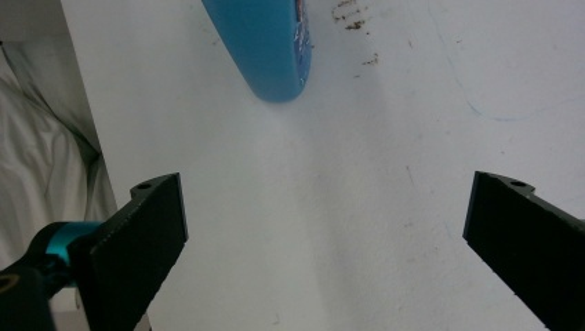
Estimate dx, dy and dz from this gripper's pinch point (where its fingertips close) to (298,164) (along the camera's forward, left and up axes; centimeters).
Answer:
(13.2, 0.3, 0.7)

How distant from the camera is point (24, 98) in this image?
354 mm

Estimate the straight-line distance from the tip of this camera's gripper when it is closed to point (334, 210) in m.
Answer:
0.13

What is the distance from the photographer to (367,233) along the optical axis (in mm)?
237

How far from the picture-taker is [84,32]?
0.26 m

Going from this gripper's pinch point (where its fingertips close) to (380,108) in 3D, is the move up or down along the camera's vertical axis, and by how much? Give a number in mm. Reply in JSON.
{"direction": "up", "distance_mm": 53}

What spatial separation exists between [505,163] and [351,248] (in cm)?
14.0

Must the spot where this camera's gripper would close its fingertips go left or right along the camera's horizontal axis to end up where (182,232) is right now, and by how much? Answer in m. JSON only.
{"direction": "left", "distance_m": 0.046}

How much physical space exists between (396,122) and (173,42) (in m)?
0.20

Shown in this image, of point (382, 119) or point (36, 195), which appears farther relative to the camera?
point (36, 195)

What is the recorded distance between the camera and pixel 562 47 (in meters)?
0.24

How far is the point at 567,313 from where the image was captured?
0.06 m

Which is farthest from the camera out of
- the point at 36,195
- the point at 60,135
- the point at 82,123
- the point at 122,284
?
the point at 82,123

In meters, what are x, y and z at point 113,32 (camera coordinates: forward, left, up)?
(0.262, 0.157, 0.117)

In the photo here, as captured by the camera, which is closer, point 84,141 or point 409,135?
point 409,135

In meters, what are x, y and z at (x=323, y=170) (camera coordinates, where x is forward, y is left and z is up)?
(0.243, -0.025, -0.004)

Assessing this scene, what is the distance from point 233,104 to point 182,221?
0.544 ft

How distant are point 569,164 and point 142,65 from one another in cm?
35.7

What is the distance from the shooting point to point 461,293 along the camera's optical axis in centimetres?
23.0

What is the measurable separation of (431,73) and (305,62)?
108 millimetres

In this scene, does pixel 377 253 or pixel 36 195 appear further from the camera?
pixel 36 195

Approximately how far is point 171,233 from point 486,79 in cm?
26.1

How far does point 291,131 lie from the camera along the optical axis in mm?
247

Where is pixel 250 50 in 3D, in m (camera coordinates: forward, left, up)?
(0.155, 0.021, 0.059)

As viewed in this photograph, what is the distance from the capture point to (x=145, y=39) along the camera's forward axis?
0.26 meters

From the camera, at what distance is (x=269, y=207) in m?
0.24

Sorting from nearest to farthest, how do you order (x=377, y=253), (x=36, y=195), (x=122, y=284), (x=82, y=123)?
1. (x=122, y=284)
2. (x=377, y=253)
3. (x=36, y=195)
4. (x=82, y=123)
